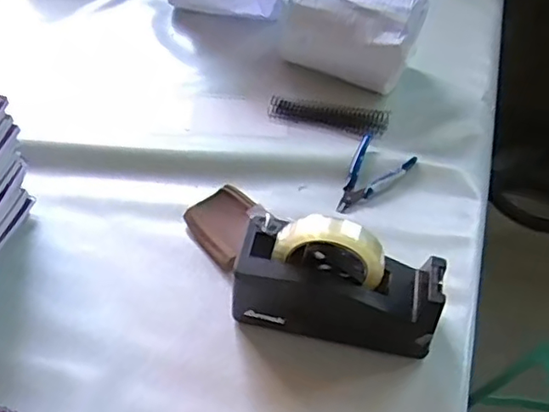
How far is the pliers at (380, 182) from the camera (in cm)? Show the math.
Opposite edges: (371, 135), (336, 209)
Actual span parallel to the image plane ~ 10.4 cm
Apparent span = sqrt((371 - 336)**2 + (209 - 135)**2) = 82 px
Focal length ~ 590 px
Depth = focal length * actual span / apparent span = 590 * 10.4 / 82 = 74.8 cm
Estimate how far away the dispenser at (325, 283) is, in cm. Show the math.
Opposite edges: (235, 260), (444, 304)
Actual span parallel to the image plane ~ 21.1 cm
Apparent span = sqrt((444 - 235)**2 + (304 - 260)**2) = 214 px
Depth = focal length * actual span / apparent span = 590 * 21.1 / 214 = 58.2 cm
